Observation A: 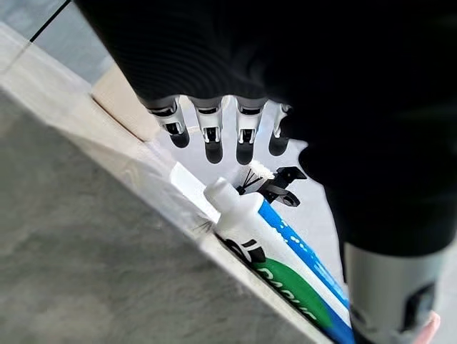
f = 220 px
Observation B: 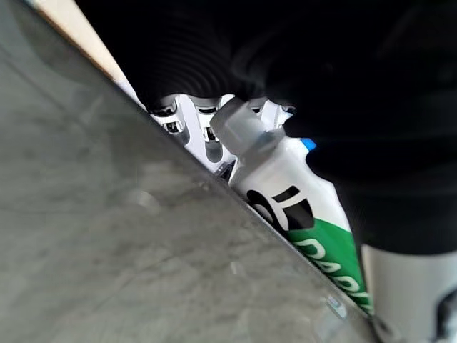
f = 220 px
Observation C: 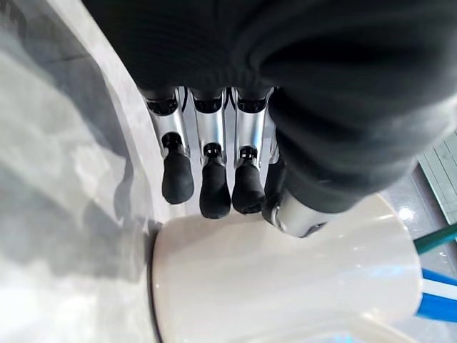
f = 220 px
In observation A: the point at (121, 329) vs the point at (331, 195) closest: the point at (331, 195)
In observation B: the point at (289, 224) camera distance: 0.115 m
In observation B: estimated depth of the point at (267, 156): 0.099 m
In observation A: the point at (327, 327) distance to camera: 0.177 m
